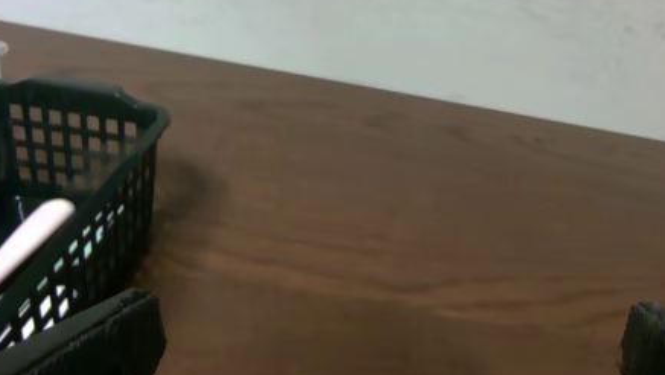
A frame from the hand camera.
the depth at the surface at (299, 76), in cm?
About 60.2 centimeters.

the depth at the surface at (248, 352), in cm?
About 28.7 centimeters.

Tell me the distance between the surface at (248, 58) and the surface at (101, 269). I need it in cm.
About 38.1 centimeters.

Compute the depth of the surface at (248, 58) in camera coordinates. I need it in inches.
About 23.8 inches.

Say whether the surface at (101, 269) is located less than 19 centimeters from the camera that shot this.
No.

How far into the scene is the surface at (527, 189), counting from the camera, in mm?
About 453 millimeters.

